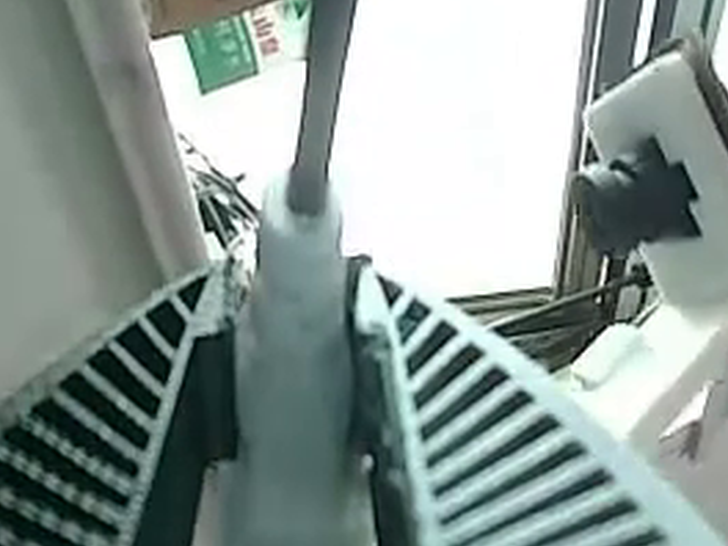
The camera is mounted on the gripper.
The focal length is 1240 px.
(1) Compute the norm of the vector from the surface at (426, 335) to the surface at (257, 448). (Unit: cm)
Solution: 2.4
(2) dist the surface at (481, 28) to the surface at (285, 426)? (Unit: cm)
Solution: 107.2
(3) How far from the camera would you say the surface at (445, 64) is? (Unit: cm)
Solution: 119.1
